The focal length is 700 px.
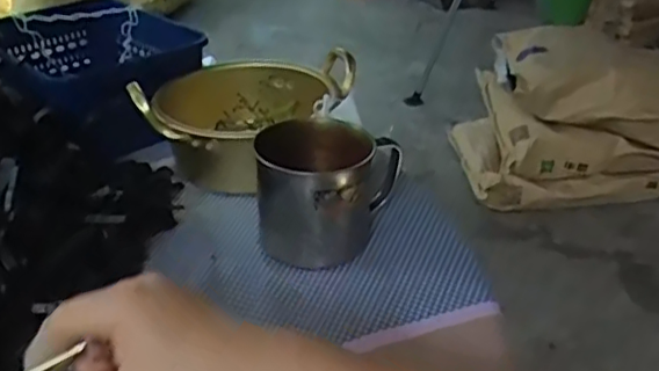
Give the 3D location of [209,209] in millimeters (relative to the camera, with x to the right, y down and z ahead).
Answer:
(-107, 21, 625)

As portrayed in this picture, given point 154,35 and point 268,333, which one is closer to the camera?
point 268,333

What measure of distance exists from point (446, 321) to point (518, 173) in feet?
5.664

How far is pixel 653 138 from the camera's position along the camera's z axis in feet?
6.963

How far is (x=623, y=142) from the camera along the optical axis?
2.147m

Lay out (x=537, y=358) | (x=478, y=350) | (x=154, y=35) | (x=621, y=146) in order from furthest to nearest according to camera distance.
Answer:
(x=621, y=146)
(x=537, y=358)
(x=154, y=35)
(x=478, y=350)

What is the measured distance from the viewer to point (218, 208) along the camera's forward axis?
62.3 centimetres

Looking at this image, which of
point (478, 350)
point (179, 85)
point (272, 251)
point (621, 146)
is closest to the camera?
point (478, 350)

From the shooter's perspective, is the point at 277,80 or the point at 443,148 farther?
the point at 443,148

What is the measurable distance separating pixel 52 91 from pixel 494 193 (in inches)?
62.77

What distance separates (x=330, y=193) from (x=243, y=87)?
0.242 meters

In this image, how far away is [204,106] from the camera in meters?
0.709

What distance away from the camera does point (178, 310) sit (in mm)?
342

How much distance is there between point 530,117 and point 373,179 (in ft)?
5.291

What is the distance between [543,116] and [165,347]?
1.929 m

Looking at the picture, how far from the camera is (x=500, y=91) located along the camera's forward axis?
228.2cm

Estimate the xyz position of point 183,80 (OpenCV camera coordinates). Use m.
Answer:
(-0.147, -0.106, 0.705)

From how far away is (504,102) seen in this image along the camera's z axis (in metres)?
2.317

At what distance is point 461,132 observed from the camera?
239.4 centimetres

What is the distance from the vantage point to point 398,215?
593mm

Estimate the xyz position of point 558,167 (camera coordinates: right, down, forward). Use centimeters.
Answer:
(68.9, -5.4, 210.1)

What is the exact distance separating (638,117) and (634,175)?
8.98 inches

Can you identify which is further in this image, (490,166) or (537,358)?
(490,166)
